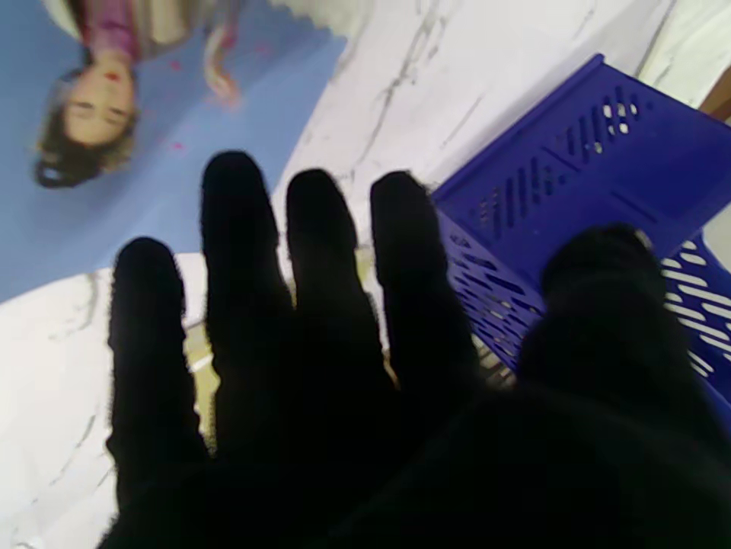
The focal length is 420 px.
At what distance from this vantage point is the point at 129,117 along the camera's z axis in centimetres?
12.4

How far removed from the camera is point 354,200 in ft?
0.82

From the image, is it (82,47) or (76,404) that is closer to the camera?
(82,47)

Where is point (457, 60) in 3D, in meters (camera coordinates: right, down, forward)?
(0.048, -0.114, 0.228)

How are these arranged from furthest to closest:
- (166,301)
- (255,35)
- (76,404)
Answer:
(76,404), (255,35), (166,301)

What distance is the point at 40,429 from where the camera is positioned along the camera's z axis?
0.19 metres

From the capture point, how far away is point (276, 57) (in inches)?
5.82

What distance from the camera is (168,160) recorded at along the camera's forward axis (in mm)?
144

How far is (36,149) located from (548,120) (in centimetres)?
33.0

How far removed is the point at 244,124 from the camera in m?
0.16

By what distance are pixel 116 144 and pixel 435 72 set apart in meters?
0.16

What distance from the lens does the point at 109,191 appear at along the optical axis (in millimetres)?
135

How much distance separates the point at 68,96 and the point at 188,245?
0.264 ft

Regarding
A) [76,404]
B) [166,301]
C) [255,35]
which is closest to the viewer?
[166,301]

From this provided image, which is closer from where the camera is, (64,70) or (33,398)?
(64,70)

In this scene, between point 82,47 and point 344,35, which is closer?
point 82,47

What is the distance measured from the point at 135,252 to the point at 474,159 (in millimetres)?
278

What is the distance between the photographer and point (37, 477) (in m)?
0.21

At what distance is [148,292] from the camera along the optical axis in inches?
3.65

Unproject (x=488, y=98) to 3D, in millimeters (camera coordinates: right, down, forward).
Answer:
(78, -114, 280)

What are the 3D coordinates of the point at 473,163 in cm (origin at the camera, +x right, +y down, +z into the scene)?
(7.9, -8.3, 32.4)

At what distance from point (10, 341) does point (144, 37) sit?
12.5 centimetres

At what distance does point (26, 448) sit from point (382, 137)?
0.25 metres
